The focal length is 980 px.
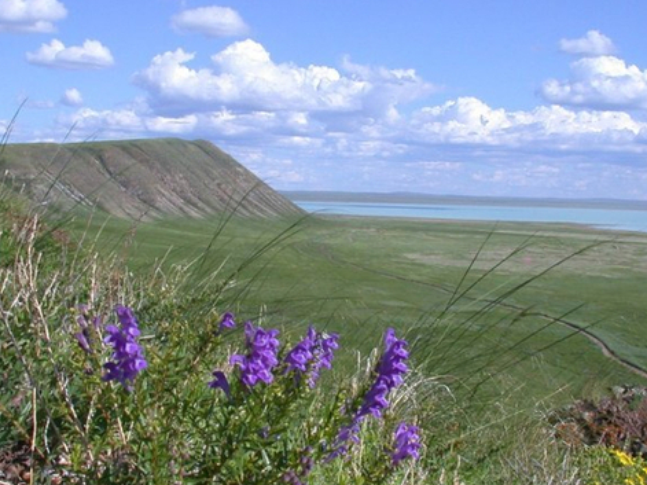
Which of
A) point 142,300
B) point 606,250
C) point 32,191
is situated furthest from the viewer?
point 606,250

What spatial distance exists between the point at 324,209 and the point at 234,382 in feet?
10.1

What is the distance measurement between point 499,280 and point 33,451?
3121 centimetres

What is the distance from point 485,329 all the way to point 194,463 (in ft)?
13.4

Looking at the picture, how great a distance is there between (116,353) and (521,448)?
356 cm

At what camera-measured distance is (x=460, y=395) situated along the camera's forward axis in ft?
23.4

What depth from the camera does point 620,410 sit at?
8186 millimetres

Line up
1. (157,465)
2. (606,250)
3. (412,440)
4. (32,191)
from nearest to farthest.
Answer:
(157,465) → (412,440) → (32,191) → (606,250)

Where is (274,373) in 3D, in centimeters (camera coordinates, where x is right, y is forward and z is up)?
(-18, 347, -46)

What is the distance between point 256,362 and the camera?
3.29 m

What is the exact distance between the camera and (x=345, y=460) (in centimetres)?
430

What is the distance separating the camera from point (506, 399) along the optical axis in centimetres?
747

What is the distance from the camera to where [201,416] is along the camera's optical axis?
3545mm

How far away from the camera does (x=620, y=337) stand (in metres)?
26.5

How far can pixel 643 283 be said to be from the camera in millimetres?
41790

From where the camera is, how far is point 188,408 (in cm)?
346

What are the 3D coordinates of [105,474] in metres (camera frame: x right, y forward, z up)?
(-0.72, 3.19, -0.76)

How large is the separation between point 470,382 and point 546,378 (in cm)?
219

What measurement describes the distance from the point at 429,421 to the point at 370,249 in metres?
41.4

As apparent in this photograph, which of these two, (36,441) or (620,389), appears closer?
(36,441)

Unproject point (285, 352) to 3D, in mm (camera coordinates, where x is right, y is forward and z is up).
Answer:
(-144, 3678, -412)

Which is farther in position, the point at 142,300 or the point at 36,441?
the point at 142,300

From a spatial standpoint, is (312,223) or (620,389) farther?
(620,389)
